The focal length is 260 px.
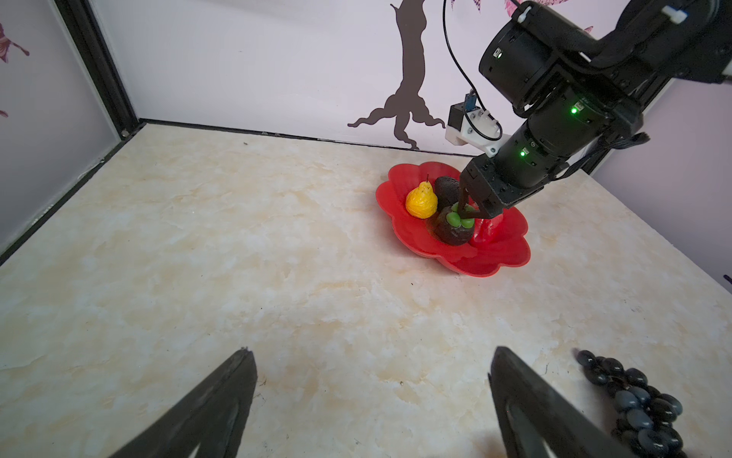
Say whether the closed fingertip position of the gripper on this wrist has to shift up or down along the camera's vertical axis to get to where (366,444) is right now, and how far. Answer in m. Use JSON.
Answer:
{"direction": "down", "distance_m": 0.139}

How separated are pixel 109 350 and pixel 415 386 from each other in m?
0.302

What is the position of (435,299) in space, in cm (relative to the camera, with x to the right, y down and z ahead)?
(9.0, 10.1, 35.0)

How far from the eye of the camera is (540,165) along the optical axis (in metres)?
0.262

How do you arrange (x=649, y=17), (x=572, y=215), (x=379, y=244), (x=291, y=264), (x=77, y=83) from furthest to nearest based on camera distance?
(x=572, y=215) → (x=77, y=83) → (x=379, y=244) → (x=291, y=264) → (x=649, y=17)

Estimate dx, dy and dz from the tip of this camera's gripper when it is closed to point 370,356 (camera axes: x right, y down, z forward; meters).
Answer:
(0.001, 0.091, 0.189)

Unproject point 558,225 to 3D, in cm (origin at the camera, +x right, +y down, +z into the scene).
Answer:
(39.0, 1.1, 52.8)

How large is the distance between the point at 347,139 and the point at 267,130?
0.189 meters

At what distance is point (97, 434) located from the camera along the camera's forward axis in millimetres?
205

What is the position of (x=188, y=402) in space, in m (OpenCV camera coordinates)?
(-0.048, 0.045, 0.068)

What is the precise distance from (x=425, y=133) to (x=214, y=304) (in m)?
0.579

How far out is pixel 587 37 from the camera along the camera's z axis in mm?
205

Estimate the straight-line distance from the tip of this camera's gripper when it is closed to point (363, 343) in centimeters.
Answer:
21.2

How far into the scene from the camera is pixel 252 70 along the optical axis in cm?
51.6

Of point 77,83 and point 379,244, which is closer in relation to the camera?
point 379,244

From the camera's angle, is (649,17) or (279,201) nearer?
(649,17)

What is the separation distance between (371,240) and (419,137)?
377mm

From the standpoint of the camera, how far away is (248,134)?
21.63 inches

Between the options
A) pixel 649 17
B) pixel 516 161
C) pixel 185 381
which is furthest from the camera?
pixel 516 161

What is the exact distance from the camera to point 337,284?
1.110 ft

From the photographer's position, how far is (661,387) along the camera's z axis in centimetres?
32.1

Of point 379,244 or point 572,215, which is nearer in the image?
point 379,244

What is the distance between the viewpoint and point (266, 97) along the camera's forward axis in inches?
21.68

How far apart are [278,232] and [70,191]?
30.4 centimetres

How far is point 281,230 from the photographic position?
1.252 ft

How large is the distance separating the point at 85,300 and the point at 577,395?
55.0 centimetres

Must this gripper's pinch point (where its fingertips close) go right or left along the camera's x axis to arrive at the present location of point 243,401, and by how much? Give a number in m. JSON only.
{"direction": "left", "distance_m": 0.044}
